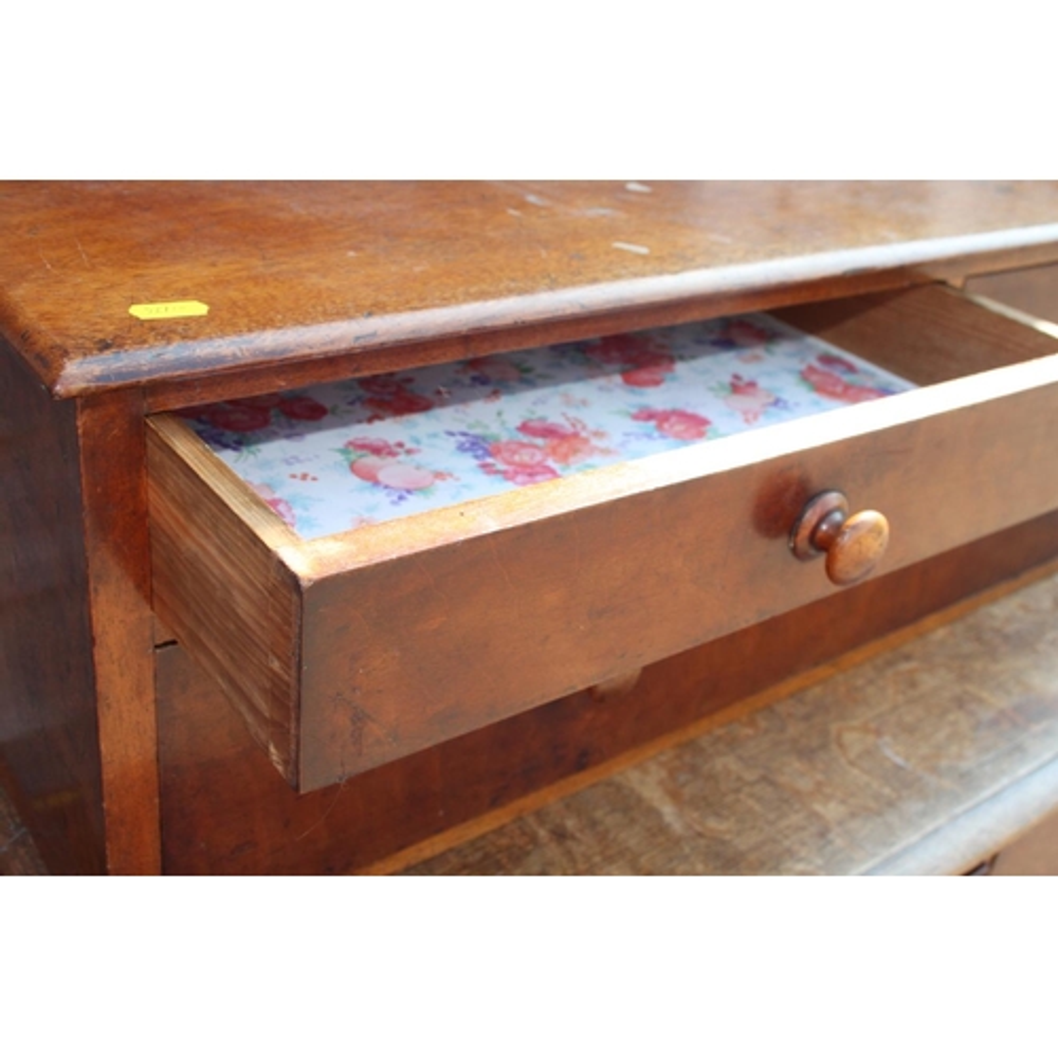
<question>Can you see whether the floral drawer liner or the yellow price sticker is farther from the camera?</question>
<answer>The floral drawer liner.</answer>
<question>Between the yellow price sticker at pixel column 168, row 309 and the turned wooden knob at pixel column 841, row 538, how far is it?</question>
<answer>~325 mm.</answer>
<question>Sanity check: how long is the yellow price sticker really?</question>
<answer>~35 mm.</answer>
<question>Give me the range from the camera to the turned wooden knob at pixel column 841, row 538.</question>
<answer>~1003 mm.</answer>
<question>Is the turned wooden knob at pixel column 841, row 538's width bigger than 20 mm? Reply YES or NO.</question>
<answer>YES.</answer>
